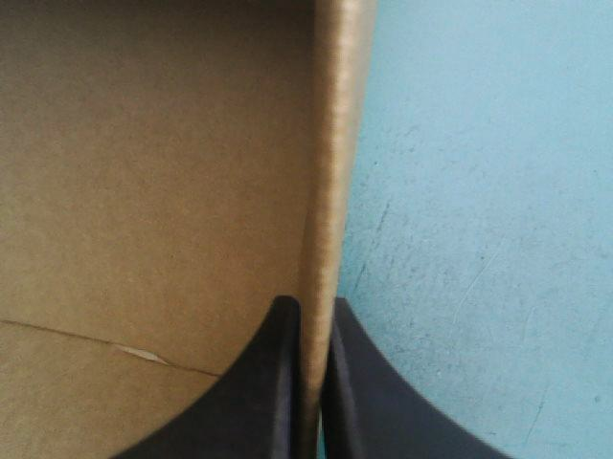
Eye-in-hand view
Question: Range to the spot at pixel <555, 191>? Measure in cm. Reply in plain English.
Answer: The spot at pixel <555, 191> has a depth from the camera of 37.6 centimeters.

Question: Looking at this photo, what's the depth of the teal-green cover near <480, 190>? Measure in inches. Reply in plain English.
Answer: The teal-green cover near <480, 190> lies at roughly 15.0 inches from the camera.

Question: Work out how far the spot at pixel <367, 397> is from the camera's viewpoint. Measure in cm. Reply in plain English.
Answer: From where the picture was taken, the spot at pixel <367, 397> is about 7.6 centimeters away.

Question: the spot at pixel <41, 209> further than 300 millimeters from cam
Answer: no

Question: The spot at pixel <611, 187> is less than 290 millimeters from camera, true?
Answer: no

